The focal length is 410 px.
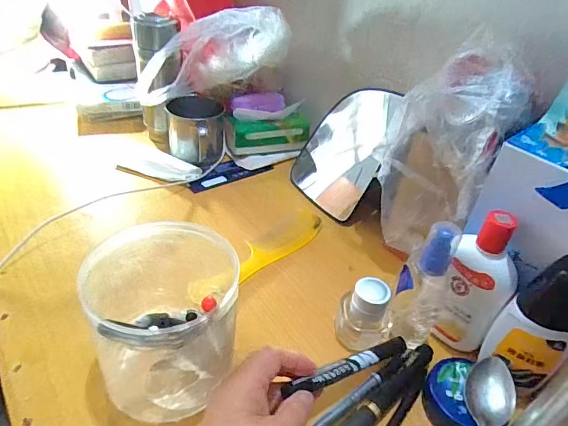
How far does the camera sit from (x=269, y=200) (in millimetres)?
584

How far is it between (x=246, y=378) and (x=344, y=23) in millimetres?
491

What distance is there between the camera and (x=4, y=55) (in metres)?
0.939

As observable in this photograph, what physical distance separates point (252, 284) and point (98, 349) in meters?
0.163

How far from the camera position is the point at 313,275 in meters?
0.477

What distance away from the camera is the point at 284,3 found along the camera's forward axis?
0.636 meters

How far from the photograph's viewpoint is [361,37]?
55.5cm

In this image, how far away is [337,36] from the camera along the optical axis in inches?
23.02

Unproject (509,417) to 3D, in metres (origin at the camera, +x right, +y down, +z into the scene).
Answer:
(0.178, 0.162, 0.321)

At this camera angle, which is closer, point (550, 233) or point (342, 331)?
point (550, 233)

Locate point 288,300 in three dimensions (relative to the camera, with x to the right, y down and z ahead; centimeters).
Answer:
(0.4, 9.5, 44.5)

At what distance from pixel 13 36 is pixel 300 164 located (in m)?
0.796

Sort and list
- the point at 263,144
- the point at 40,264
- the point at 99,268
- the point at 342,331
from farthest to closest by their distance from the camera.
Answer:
the point at 263,144
the point at 40,264
the point at 342,331
the point at 99,268

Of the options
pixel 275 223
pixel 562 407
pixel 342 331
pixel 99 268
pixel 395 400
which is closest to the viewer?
pixel 562 407

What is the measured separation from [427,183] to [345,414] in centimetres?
23.9

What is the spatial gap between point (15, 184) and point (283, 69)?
44.7 cm

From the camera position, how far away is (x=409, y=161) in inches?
17.06

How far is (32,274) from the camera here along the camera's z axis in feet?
1.433

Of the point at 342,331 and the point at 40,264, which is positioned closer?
the point at 342,331

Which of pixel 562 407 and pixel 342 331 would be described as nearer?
pixel 562 407

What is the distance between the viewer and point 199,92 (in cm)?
61.8

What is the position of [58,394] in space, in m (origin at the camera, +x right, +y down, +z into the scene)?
(-0.187, 0.151, 0.337)

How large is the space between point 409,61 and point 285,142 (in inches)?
8.95
